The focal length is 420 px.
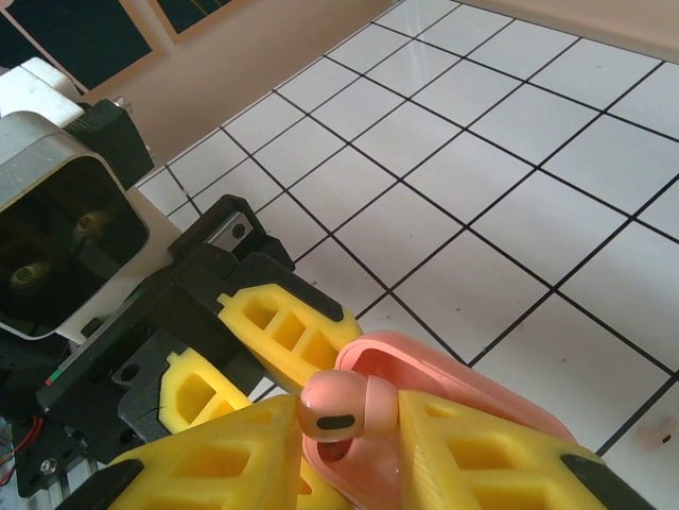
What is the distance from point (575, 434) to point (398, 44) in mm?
558

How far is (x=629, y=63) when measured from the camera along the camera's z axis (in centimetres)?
46.6

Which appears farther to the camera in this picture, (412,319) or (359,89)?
(359,89)

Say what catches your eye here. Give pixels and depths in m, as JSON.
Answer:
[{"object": "open case", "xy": [467, 374], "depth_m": 0.095}]

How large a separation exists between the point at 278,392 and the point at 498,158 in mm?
325

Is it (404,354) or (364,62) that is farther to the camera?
(364,62)

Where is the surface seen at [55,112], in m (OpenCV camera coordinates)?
(-0.076, -0.040, 0.111)

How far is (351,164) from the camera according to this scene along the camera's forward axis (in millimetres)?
506

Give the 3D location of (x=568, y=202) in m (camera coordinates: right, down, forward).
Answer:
(0.215, -0.054, 0.392)

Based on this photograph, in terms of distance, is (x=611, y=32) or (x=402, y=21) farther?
(x=402, y=21)

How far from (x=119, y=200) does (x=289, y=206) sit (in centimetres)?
38.6

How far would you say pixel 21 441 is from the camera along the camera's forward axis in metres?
0.403

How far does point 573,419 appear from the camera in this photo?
295mm

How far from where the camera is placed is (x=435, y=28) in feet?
2.019

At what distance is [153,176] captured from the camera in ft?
2.013

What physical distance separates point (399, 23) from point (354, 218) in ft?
1.264

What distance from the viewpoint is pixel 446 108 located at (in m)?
0.513

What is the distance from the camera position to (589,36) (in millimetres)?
521
